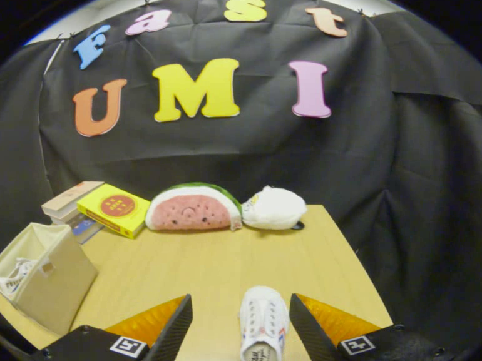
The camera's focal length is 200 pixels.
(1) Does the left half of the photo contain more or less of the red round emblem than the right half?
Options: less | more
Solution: more
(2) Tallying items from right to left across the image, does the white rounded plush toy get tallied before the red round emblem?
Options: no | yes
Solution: yes
